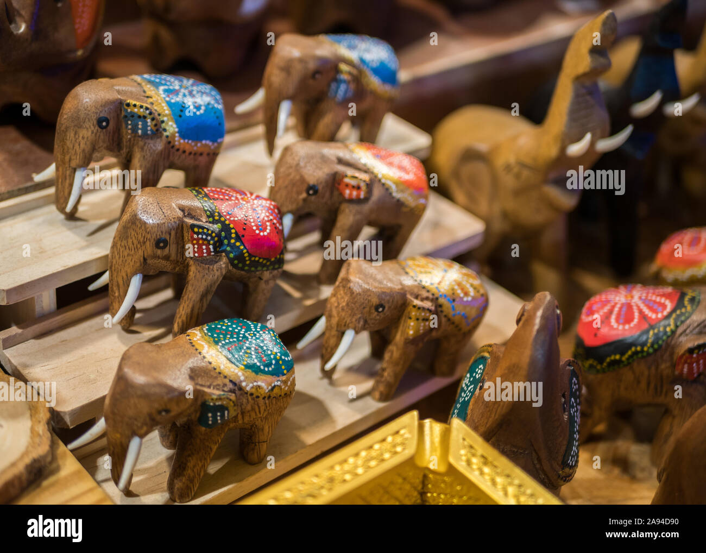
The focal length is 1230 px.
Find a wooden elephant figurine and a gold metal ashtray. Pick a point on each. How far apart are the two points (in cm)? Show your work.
Wooden elephant figurine: pixel (529, 152), depth ≈ 54.8 cm
Gold metal ashtray: pixel (410, 470), depth ≈ 40.5 cm
Gap in the image plane ≈ 13.3 cm
Depth gap = 54.8 - 40.5 = 14.3 cm
Total distance = sqrt(gap in the image plane^2 + depth gap^2) = sqrt(13.3^2 + 14.3^2) = 19.5 cm
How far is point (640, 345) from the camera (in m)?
0.481
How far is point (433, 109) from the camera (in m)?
0.659
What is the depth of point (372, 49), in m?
0.541
